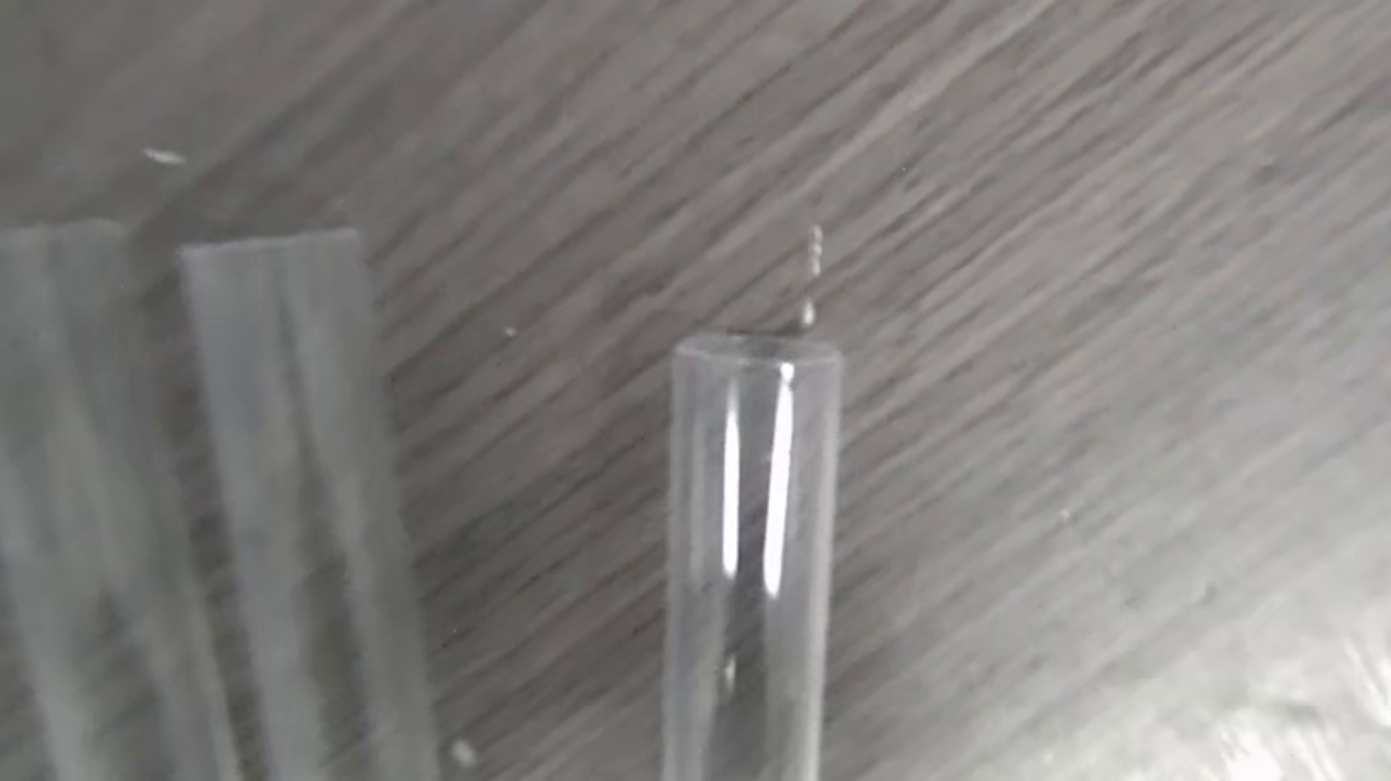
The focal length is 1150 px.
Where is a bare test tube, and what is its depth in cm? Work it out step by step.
Pixel: (33, 294)
Edge pixels: (55, 775), (230, 736)
Size in pixels = sqrt((230 - 55)**2 + (775 - 736)**2) = 179 px
Actual size ~ 1.9 cm
Depth = focal length * actual size / size in pixels = 1150 * 1.9 / 179 = 12.2 cm
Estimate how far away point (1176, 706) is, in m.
0.116
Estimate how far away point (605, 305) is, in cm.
11.2
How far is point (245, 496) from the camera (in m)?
0.116
